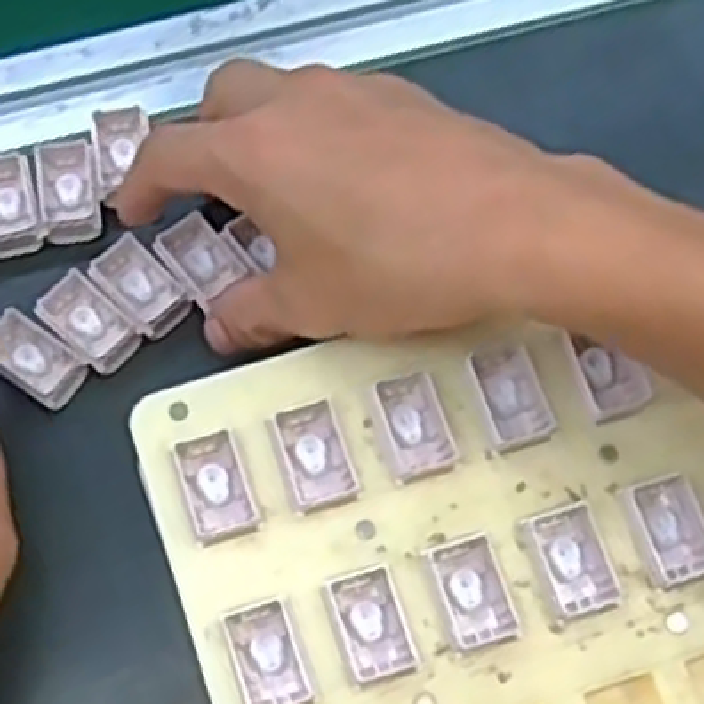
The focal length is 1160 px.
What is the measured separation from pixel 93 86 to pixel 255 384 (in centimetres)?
15.8

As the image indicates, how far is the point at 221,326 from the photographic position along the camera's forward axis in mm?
397

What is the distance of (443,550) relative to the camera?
354mm

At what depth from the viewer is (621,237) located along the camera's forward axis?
12.06 inches

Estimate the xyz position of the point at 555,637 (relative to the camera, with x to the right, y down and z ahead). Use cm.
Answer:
(6.1, 8.5, 34.5)

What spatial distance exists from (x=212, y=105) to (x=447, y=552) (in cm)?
16.7

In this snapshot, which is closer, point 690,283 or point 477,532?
point 690,283

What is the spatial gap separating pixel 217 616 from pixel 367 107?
15.5 centimetres

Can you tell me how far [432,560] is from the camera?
354 millimetres

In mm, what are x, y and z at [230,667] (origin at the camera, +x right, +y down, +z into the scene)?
(-36, 93, 334)

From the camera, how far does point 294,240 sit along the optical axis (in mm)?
345

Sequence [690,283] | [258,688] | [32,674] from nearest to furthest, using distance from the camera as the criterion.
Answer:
[690,283] < [258,688] < [32,674]

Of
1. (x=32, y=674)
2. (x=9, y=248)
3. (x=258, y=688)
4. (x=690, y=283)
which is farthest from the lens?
(x=9, y=248)

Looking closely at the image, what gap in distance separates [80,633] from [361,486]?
0.11 m

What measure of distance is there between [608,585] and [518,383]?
0.07m

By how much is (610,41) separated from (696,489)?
0.20m

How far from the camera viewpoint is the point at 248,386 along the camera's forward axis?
0.37 metres

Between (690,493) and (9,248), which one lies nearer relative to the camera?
(690,493)

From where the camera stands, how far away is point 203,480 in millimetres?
358

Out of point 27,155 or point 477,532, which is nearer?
point 477,532

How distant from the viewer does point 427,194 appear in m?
0.32

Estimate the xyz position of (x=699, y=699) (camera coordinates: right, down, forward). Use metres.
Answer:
(0.102, 0.102, 0.342)

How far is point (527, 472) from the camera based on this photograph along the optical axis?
363 millimetres
